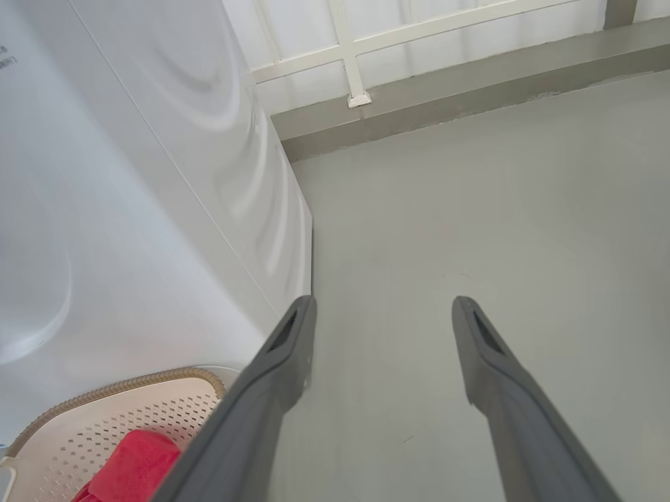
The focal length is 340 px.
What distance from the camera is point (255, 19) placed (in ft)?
3.509

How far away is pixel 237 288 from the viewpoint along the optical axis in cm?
36.6

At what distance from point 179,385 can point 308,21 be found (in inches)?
42.04

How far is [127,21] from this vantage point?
0.300m

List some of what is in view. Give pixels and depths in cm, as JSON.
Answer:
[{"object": "white railing", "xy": [351, 71], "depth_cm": 108.3}, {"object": "washing machine", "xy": [137, 173], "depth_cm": 26.6}, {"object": "basket", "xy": [115, 388], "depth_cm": 43.1}]

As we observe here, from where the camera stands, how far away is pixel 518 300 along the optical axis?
1.658 feet

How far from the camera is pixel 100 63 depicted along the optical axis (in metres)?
0.257

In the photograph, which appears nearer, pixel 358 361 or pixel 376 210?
pixel 358 361

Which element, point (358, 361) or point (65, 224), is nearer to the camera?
point (65, 224)

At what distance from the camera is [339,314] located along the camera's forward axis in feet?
1.973

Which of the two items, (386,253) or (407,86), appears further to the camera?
(407,86)

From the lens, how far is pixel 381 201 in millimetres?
825

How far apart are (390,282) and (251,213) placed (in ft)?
0.923

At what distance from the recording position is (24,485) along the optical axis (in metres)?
0.403

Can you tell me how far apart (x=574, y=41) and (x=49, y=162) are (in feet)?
4.541

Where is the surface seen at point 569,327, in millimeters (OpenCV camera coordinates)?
(334, 108, 445)

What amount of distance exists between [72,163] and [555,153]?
0.867m

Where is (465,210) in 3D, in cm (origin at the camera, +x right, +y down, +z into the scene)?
(27.2, -8.4, 70.3)
